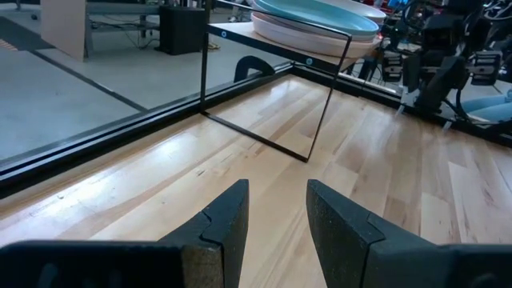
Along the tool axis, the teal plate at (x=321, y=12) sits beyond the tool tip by 38cm.
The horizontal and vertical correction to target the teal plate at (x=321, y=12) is 9cm to the right and 12cm up.
